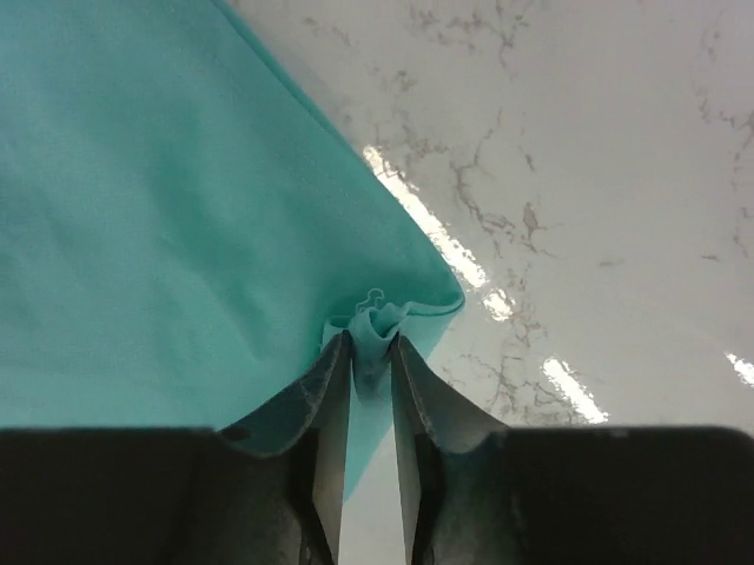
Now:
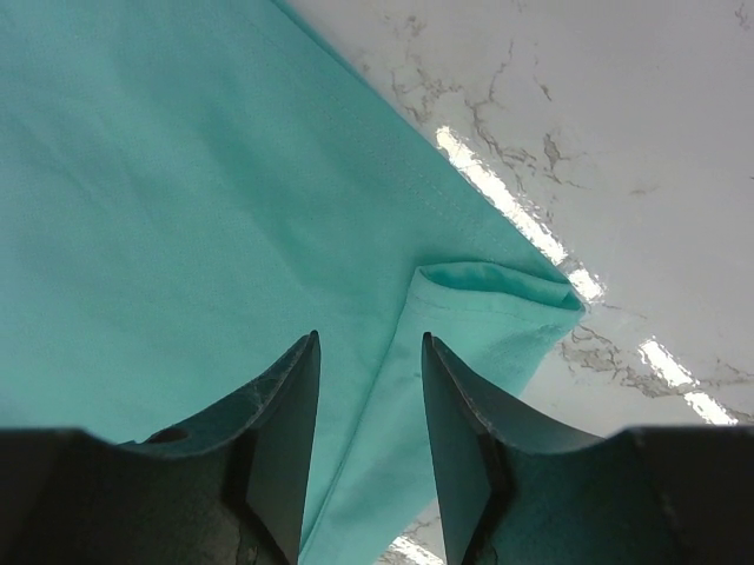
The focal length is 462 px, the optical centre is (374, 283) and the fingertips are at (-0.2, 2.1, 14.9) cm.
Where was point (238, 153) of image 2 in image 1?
[190, 204]
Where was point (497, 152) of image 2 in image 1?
[478, 217]
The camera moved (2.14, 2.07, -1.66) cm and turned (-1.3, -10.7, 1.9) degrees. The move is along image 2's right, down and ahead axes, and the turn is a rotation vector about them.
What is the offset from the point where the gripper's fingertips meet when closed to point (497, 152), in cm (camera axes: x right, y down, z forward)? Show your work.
Same point in image 1: (478, 217)
Lens distortion: small
With the camera's turn undone = (478, 217) rotated by (1.3, 10.7, -1.9) degrees = (572, 197)
Parallax in x = 572 − 497 = 75 px
Pixels from centre = 572 − 374 = 198 px
Depth = (focal length × move right − pixels from centre × move ahead) ÷ parallax = (462 × 2.14 − 198 × (-1.66)) ÷ 75 = (988.68 − (-328.68)) ÷ 75 = 1317.36 ÷ 75 = 17.6 cm
Right of the camera = (x − centre x) × depth ÷ focal length = (497 − 374) × 17.6 ÷ 462 = 4.7 cm
Down from the camera = (y − centre y) × depth ÷ focal length = (152 − 283) × 17.6 ÷ 462 = -5.0 cm
From the fingertips = (right, down, depth) − fingertips = (4.7, -5.0, 17.6) − (-0.2, 2.1, 14.9) = (4.9, -7.1, 2.7) cm
Between the fingers? no
